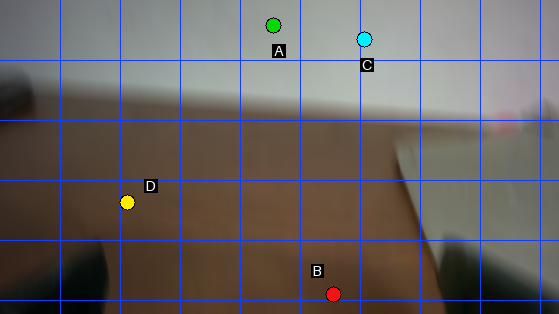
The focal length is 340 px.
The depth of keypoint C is five hundred thirty-one millimetres.
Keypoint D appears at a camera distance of three hundred seventy-nine millimetres.
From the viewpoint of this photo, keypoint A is five hundred forty-two millimetres away.
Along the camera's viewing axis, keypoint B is two hundred eighty-seven millimetres out.
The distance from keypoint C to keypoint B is three hundred ninety-nine millimetres.
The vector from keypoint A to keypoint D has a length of three hundred fifty-three millimetres.
